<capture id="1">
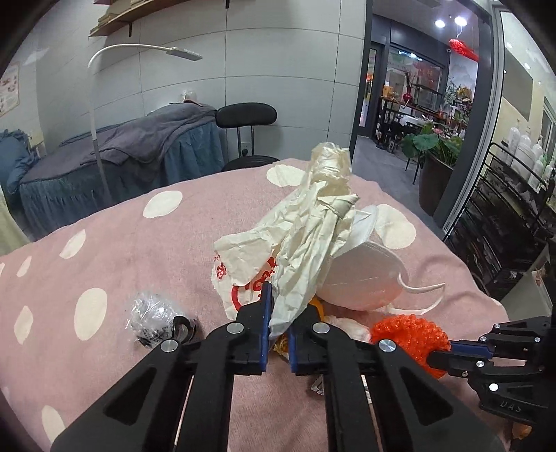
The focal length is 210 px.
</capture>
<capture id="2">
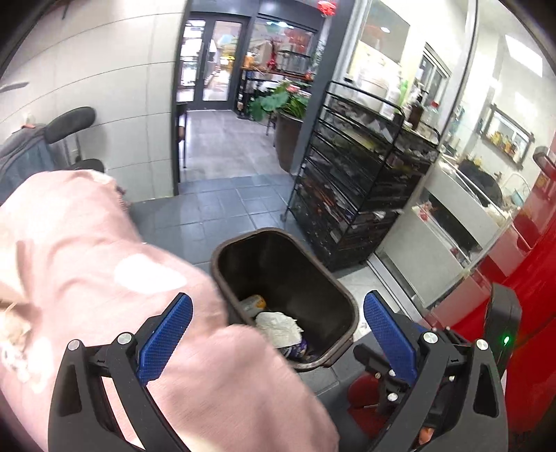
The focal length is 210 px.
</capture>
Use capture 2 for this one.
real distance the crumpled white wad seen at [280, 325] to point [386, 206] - 675 millimeters
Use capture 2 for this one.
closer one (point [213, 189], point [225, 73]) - point [213, 189]
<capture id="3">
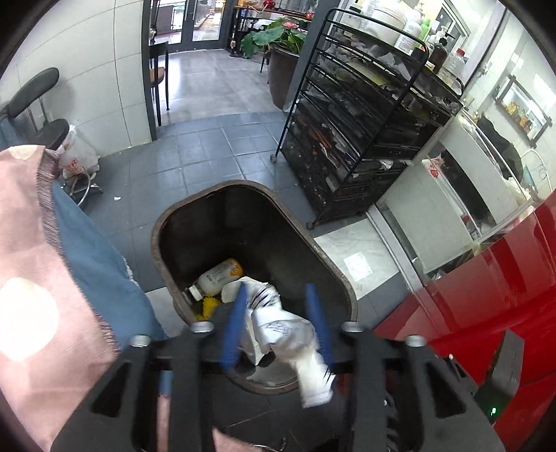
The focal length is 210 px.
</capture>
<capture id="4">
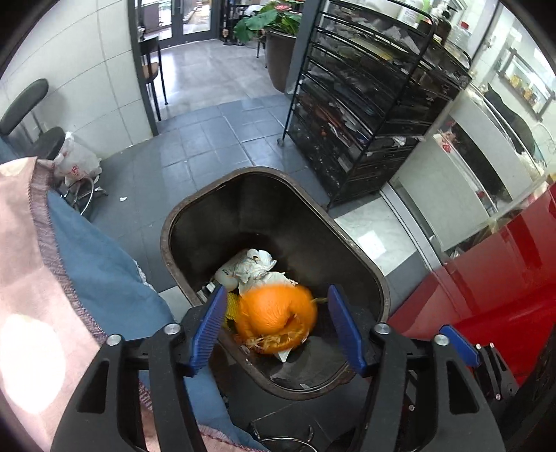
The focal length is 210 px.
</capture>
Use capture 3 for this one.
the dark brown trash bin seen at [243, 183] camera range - 335 millimeters
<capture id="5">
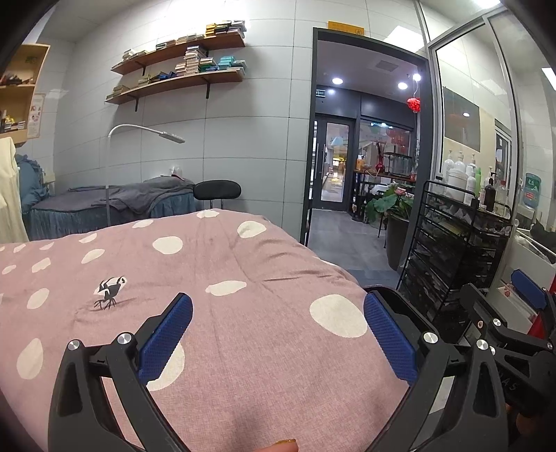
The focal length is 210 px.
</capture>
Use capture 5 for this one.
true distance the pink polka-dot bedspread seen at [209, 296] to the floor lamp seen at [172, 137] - 1085 millimeters
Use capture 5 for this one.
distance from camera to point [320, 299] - 241 millimeters
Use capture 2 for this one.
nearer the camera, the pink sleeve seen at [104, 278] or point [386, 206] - the pink sleeve seen at [104, 278]
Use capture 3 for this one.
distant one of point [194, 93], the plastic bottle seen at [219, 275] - point [194, 93]
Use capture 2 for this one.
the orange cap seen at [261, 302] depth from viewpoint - 616 millimeters
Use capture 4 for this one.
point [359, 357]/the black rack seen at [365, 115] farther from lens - the black rack seen at [365, 115]
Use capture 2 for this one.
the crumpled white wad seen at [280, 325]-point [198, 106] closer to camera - the crumpled white wad seen at [280, 325]
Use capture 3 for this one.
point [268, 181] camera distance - 1054 millimeters
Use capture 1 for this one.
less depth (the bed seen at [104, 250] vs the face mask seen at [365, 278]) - the face mask
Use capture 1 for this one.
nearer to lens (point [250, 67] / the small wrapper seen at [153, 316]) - the small wrapper seen at [153, 316]
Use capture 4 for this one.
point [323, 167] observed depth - 885 millimeters
